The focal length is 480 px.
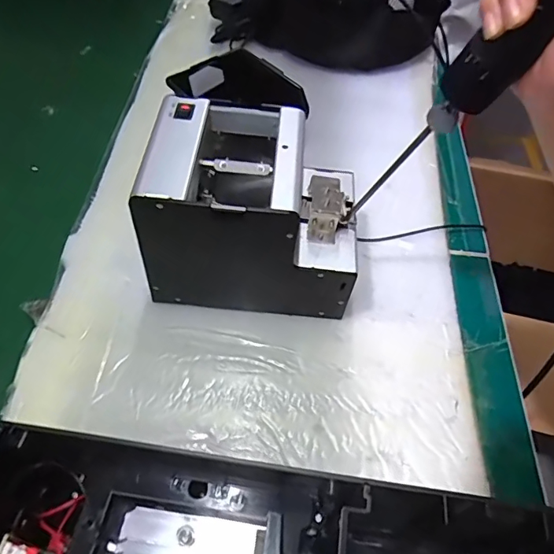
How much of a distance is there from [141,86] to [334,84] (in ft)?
0.86

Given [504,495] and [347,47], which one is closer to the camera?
[504,495]

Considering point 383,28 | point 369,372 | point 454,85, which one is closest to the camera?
point 454,85

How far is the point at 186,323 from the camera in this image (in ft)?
1.44

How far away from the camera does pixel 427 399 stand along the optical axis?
41.0cm

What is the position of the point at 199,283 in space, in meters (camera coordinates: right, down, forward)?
(-0.070, 0.006, 0.426)

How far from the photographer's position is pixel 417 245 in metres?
0.51

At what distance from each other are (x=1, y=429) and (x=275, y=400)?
213 mm

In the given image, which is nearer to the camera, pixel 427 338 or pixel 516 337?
pixel 427 338

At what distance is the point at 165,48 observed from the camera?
2.287 feet

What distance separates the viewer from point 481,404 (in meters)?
0.42

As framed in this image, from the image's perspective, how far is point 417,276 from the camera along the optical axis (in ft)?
1.60

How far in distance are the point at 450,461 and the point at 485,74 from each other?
0.29 metres

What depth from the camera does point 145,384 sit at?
0.40 m

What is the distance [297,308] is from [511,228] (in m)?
0.97

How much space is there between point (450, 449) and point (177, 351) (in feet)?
0.80

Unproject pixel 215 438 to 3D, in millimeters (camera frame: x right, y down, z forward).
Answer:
(-49, 129, 379)

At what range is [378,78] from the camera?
0.69 metres

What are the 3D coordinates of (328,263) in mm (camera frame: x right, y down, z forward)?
(43, -12, 399)

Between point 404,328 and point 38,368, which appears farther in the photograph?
point 404,328

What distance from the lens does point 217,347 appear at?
42.6 cm

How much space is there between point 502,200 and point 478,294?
0.77 metres

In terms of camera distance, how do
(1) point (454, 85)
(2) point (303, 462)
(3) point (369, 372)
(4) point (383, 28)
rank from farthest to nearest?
(4) point (383, 28) → (3) point (369, 372) → (2) point (303, 462) → (1) point (454, 85)
